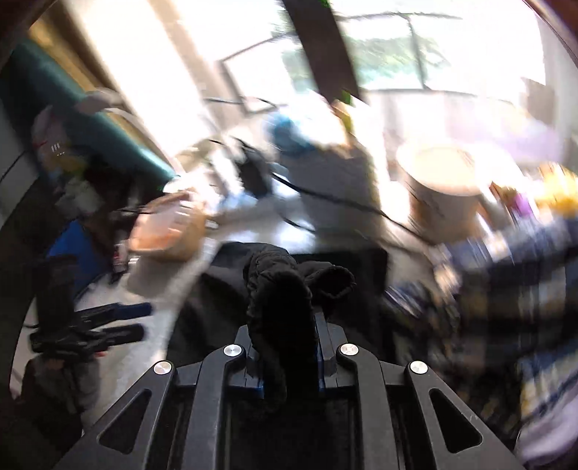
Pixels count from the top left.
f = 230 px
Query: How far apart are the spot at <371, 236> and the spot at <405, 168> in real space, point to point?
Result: Approximately 8.3 cm
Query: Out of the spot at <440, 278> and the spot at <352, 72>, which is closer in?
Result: The spot at <440, 278>
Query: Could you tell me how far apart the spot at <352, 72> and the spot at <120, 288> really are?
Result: Approximately 55.1 cm
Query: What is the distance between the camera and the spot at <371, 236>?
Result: Approximately 23.8 cm
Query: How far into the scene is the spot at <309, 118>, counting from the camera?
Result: Approximately 18.7 cm
